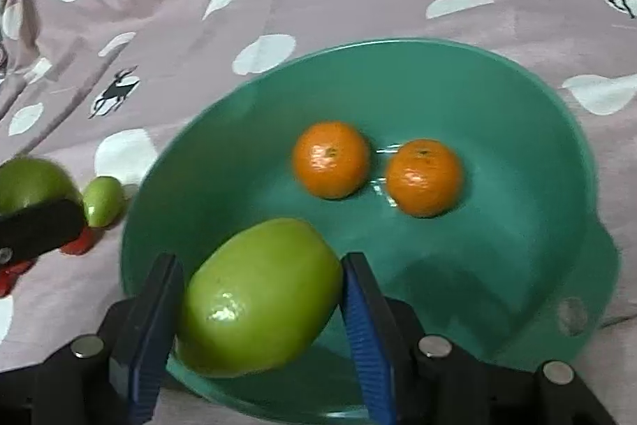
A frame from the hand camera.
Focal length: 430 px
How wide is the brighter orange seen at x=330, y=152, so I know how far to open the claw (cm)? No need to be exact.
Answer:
Roughly 5 cm
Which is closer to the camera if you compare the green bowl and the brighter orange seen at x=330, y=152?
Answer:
The green bowl
